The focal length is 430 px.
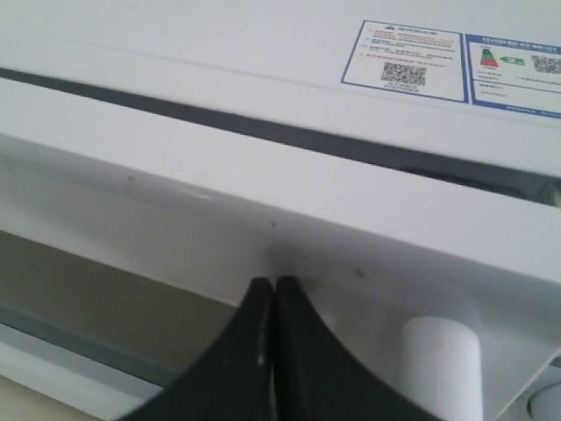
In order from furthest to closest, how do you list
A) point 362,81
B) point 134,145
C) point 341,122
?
1. point 362,81
2. point 341,122
3. point 134,145

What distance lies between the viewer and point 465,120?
0.472 feet

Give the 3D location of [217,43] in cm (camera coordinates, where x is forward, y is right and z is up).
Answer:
(18.0, -2.5, 6.2)

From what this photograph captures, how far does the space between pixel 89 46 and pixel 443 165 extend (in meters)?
0.142

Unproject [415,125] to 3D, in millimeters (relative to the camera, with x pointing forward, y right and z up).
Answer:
(141, 44, 22)

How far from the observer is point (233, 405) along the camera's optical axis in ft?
0.202

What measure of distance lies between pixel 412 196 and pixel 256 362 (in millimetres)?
55

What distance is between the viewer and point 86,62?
0.165 meters

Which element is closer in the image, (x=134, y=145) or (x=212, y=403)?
(x=212, y=403)

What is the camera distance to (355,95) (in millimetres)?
154

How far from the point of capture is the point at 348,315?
119 mm

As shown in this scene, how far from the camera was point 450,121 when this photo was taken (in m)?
0.143

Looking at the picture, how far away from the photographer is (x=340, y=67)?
0.556 feet

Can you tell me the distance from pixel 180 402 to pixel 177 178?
5.9cm

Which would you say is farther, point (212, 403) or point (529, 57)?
point (529, 57)

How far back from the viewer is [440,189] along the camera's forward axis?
0.107m

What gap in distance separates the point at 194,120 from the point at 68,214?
0.050 meters

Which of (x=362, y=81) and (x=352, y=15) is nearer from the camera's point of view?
(x=362, y=81)

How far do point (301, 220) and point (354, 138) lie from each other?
4.5 centimetres

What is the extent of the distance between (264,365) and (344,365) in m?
0.014

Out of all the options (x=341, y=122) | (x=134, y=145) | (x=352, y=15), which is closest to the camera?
(x=134, y=145)

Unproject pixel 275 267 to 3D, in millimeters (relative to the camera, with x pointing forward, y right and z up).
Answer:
(117, -1, -21)

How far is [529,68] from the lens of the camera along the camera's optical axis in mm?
173
